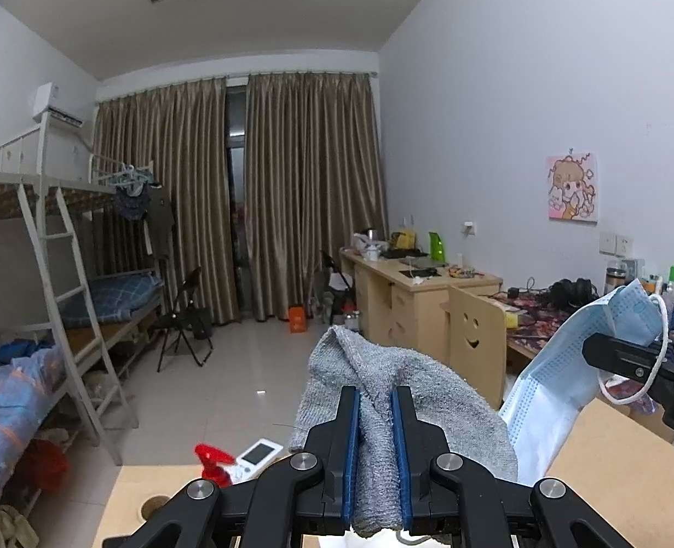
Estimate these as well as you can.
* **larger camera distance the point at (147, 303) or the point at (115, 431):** The point at (147, 303).
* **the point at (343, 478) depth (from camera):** 0.07 m.
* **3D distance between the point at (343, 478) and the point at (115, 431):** 2.22 m.
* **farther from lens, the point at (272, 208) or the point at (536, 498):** The point at (272, 208).
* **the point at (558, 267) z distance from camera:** 1.30 m.
